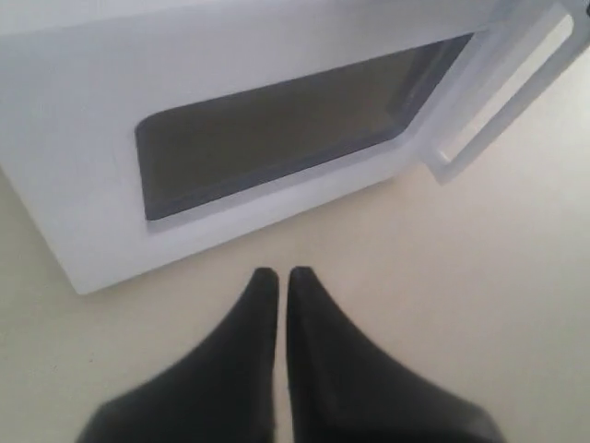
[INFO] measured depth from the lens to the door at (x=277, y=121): 27 centimetres
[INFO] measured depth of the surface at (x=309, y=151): 34 centimetres
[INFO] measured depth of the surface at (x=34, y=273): 35 centimetres
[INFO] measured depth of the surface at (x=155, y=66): 18 centimetres
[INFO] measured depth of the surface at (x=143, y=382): 33 centimetres
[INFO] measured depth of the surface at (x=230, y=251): 39 centimetres
